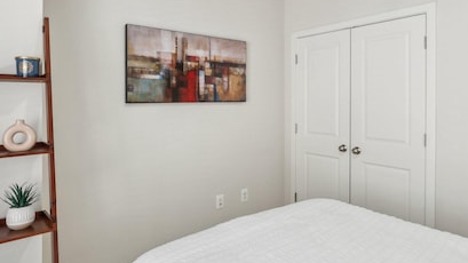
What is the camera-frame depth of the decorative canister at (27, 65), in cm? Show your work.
Edges: (15, 66), (40, 66)
Physical span across the view ≈ 11.6 cm
Span in pixels = 40 - 15 = 25 px
Focal length ≈ 320 px
Depth = focal length * physical span / span in pixels = 320 * 11.6 / 25 = 148.5 cm
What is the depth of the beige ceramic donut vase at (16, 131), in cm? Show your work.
Edges: (2, 136), (36, 136)
Physical span across the view ≈ 15.9 cm
Span in pixels = 36 - 2 = 34 px
Depth = focal length * physical span / span in pixels = 320 * 15.9 / 34 = 149.6 cm
